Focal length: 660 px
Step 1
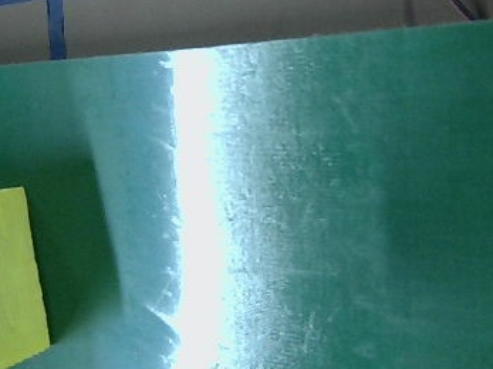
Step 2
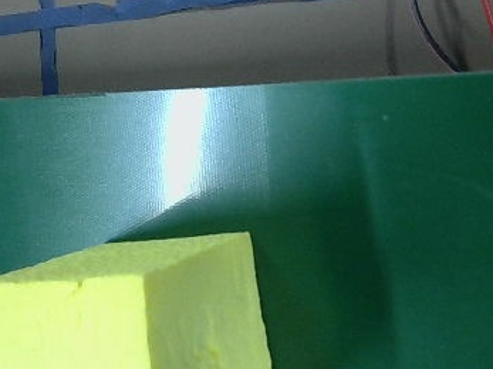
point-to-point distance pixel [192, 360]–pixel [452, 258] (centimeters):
7.6
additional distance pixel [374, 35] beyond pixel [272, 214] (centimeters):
4.8
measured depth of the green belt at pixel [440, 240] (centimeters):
18.5
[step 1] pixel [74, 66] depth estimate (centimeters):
22.7
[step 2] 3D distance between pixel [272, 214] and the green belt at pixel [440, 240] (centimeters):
5.0
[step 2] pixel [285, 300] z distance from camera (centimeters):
20.6
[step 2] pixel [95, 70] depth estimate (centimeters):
30.8
